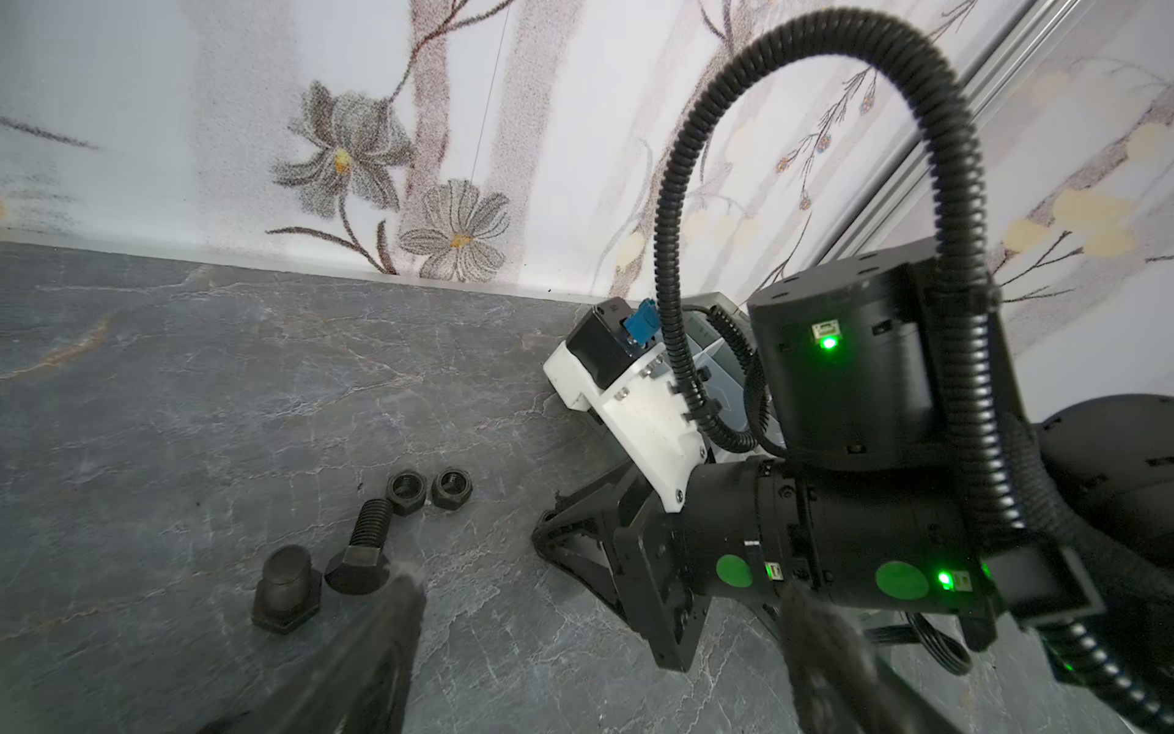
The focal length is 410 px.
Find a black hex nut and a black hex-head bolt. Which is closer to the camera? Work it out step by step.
Black hex nut: at (405, 485), depth ≈ 24.0 cm
Black hex-head bolt: at (356, 569), depth ≈ 18.8 cm
Compare the depths: 18.8 < 24.0
Answer: black hex-head bolt
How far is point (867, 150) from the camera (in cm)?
58.8
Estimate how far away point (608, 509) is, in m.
0.192
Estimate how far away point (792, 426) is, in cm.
15.0
